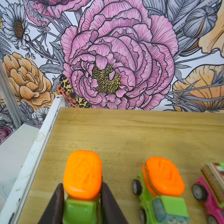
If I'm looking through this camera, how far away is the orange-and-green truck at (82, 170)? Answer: The camera is 8.0 cm from the orange-and-green truck at (82, 170).
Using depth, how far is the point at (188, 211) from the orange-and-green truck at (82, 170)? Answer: About 10.9 cm apart.
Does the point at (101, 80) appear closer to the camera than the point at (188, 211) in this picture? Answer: No
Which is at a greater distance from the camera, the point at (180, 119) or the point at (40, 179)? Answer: The farther one is the point at (180, 119).
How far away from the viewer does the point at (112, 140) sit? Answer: I'd say 17.4 cm.
